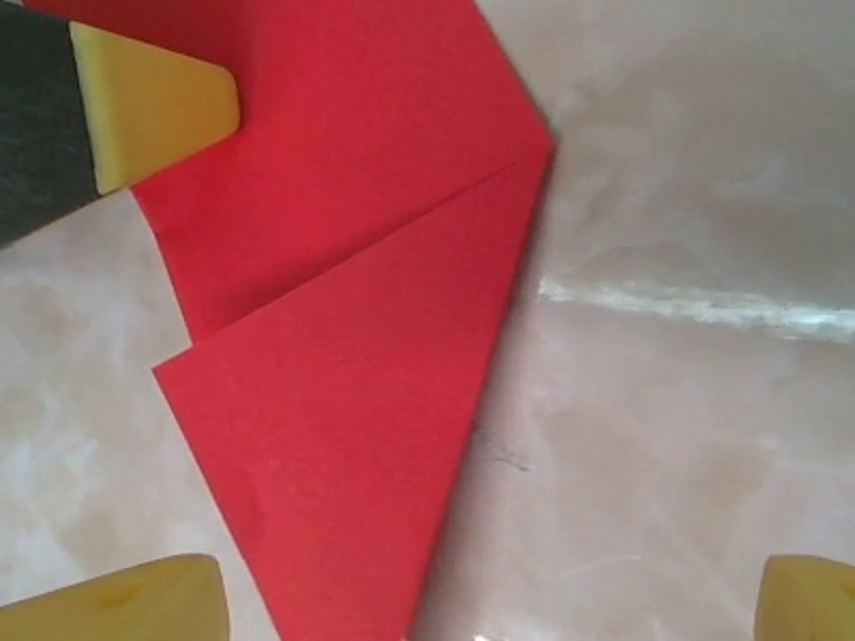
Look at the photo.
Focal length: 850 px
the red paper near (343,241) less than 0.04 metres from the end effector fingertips No.
